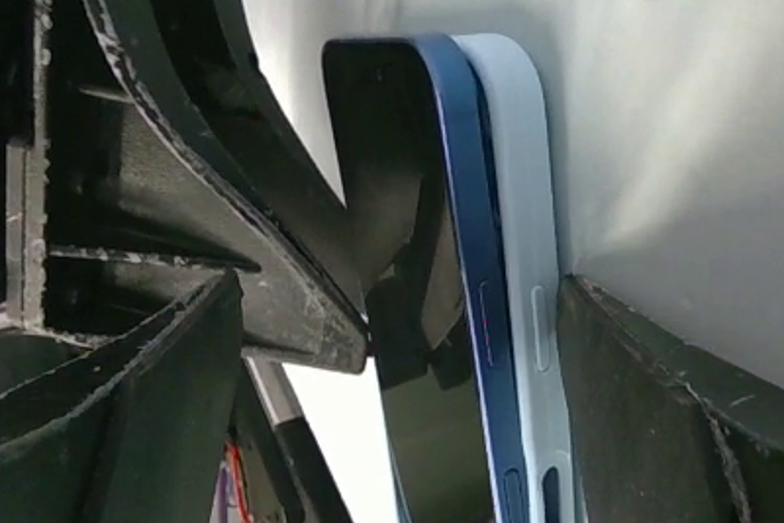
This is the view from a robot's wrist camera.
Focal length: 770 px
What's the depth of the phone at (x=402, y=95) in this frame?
~0.151 m
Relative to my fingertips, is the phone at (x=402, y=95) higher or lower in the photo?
higher
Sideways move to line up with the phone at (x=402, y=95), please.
right: 0.001 m
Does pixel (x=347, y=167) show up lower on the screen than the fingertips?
no
